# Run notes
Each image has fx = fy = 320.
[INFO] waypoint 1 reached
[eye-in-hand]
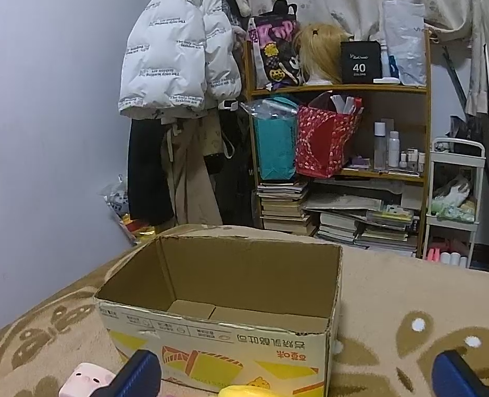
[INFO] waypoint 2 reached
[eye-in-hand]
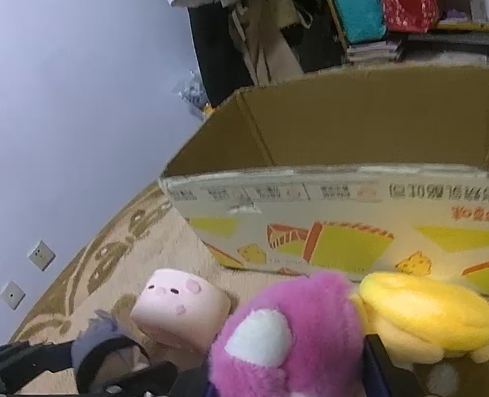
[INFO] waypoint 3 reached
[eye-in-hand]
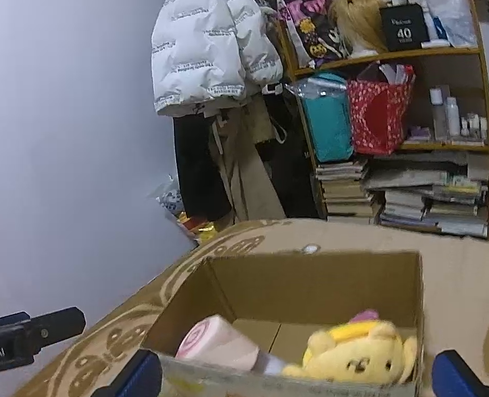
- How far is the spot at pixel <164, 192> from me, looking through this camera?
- 1.386 m
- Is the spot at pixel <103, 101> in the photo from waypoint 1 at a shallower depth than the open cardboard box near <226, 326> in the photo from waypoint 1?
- no
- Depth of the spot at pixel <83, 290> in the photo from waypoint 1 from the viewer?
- 0.562 m
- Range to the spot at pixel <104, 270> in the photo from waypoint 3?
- 1.272 m
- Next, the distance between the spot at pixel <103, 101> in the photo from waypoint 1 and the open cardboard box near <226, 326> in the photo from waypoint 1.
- 1.400 m
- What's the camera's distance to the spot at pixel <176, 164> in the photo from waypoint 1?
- 1.330 m
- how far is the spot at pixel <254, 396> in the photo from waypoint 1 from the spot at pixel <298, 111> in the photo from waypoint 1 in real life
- 1.052 m
